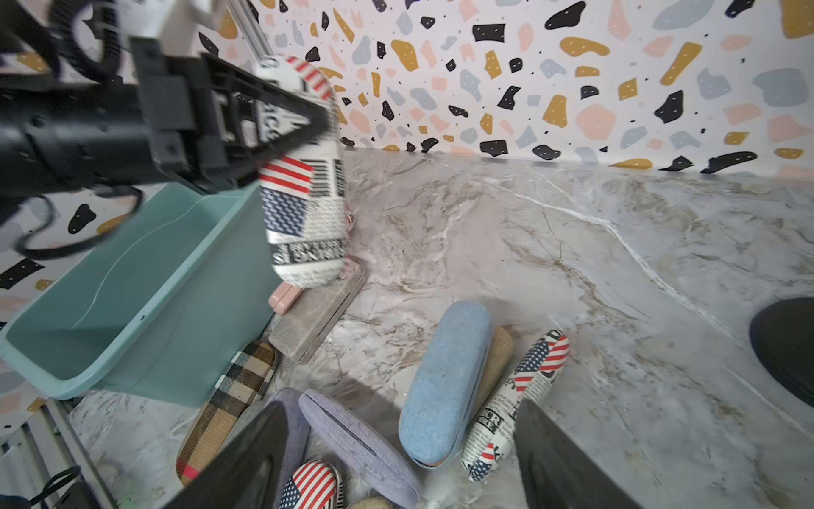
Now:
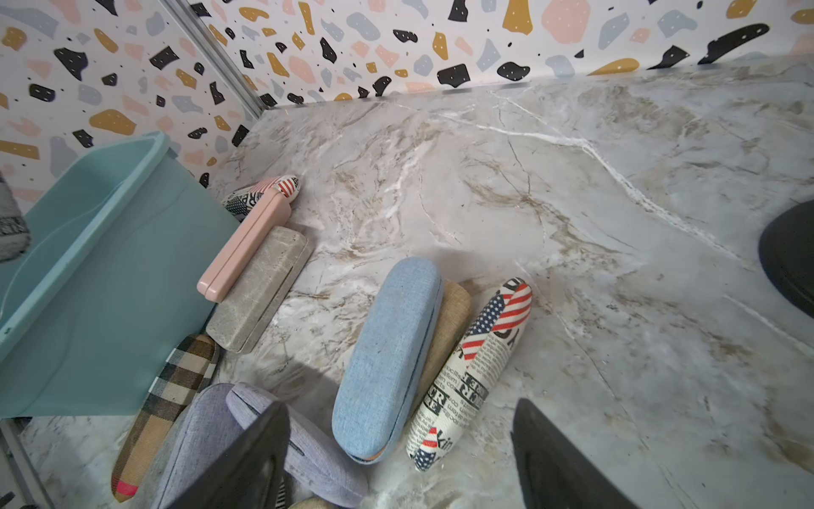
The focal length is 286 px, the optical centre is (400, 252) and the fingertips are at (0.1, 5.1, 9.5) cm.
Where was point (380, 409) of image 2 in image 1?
[447, 423]
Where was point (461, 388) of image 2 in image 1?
[513, 414]
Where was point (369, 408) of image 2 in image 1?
[436, 421]
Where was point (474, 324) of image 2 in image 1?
[523, 363]
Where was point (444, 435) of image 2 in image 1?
[500, 451]
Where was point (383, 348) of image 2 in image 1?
[447, 373]
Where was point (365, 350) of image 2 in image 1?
[429, 373]
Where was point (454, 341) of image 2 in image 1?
[500, 375]
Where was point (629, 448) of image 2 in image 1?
[646, 482]
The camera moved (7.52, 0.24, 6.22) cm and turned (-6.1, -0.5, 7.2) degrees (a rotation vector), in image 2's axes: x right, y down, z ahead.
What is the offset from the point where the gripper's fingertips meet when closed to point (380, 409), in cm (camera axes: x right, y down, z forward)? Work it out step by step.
In image 1: (447, 423)
Lens distortion: small
Without the rotation = (447, 423) rotated by (6.1, 0.5, -7.2) degrees = (465, 377)
Disparity in x = 465 - 380 = 85 px
Pixels from centre = 465 - 400 = 65 px
Depth = (focal length * move right - pixels from centre * move ahead) / disparity = (286 * 7.52 - 65 * 6.22) / 85 = (2150.72 - 404.3) / 85 = 1746.42 / 85 = 20.5 cm
Right of the camera: about -1.4 cm
Down from the camera: about 10.5 cm
Offset = (right, down, depth) - fingertips = (-1.4, 10.5, 20.5) - (0.1, 5.1, 9.5) = (-1.5, 5.4, 11.0) cm
Would the fingertips close on that exact spot? no
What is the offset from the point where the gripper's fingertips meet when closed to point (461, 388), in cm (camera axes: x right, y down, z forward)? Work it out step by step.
In image 1: (513, 414)
Lens distortion: small
Without the rotation = (513, 414) rotated by (6.1, 0.5, -7.2) degrees = (527, 362)
Disparity in x = 527 - 461 = 66 px
Pixels from centre = 527 - 400 = 127 px
Depth = (focal length * move right - pixels from centre * move ahead) / disparity = (286 * 7.52 - 127 * 6.22) / 66 = (2150.72 - 789.94) / 66 = 1360.78 / 66 = 20.6 cm
Right of the camera: about 4.4 cm
Down from the camera: about 9.2 cm
Offset = (right, down, depth) - fingertips = (4.4, 9.2, 20.6) - (0.1, 5.1, 9.5) = (4.3, 4.1, 11.1) cm
Would the fingertips close on that exact spot? no
